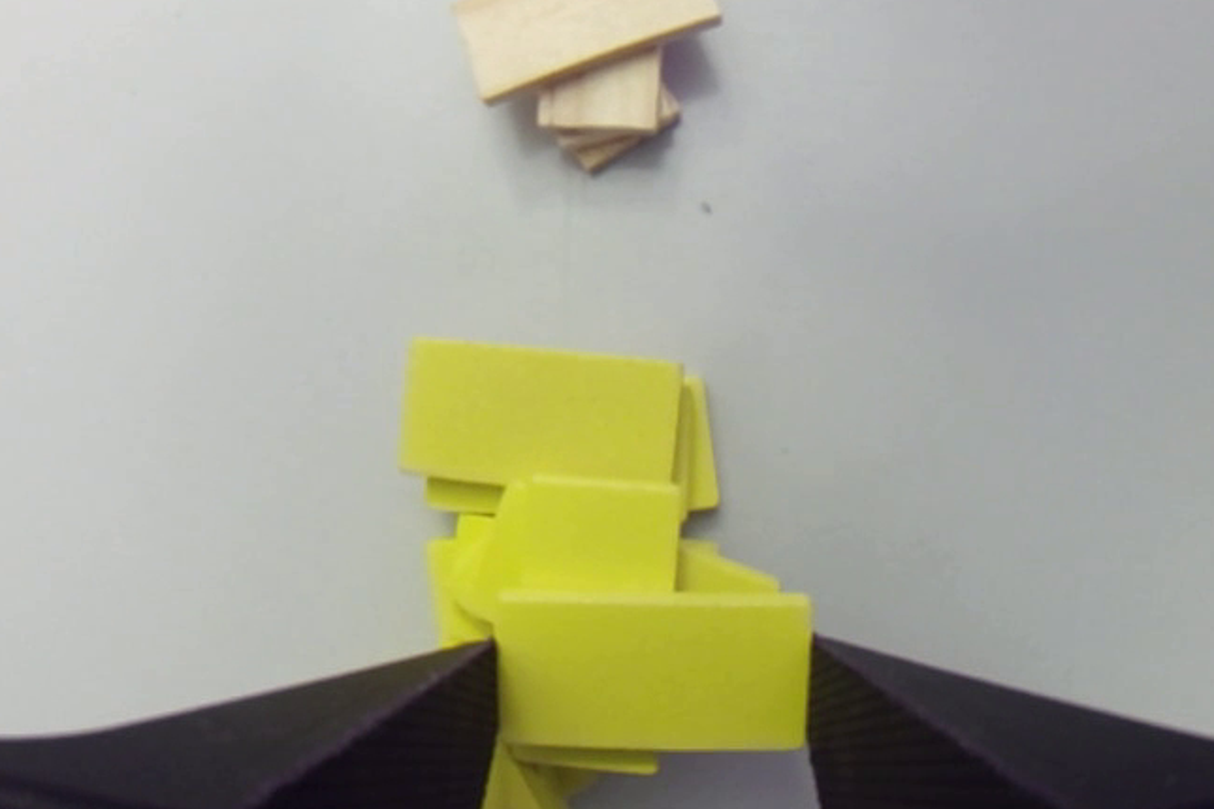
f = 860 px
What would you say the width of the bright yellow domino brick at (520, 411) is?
1.9 cm.
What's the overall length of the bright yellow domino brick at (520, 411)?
4.2 cm.
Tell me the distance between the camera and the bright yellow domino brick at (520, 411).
12.6 cm.
